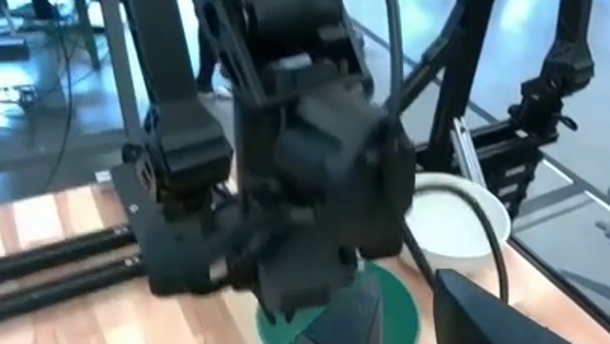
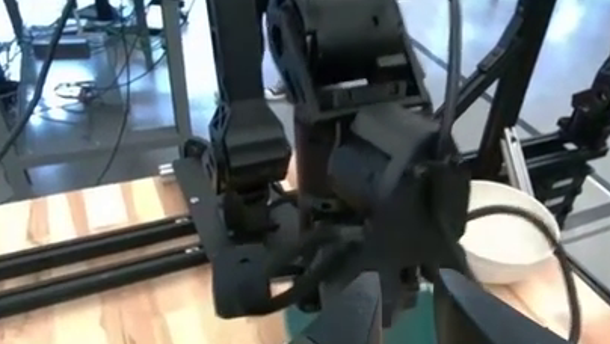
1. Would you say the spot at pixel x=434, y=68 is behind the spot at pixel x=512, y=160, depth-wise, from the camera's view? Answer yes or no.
yes
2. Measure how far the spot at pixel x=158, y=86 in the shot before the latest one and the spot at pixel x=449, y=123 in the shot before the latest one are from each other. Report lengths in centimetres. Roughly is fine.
39
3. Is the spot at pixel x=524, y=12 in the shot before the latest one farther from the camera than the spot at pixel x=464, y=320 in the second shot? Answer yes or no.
yes
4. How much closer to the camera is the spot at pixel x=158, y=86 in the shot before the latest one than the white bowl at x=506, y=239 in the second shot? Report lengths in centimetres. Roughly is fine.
12
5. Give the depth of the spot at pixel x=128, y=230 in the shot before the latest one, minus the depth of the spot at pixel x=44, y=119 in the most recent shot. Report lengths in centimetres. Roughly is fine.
-154
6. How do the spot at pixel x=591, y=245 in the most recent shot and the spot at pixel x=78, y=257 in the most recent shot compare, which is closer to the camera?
spot at pixel x=78, y=257 in the most recent shot
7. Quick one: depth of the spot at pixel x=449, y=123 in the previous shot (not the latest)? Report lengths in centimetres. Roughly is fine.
67
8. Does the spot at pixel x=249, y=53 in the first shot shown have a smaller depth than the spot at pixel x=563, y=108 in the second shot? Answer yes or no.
yes
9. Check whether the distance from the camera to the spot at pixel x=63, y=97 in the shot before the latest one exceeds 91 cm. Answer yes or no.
yes
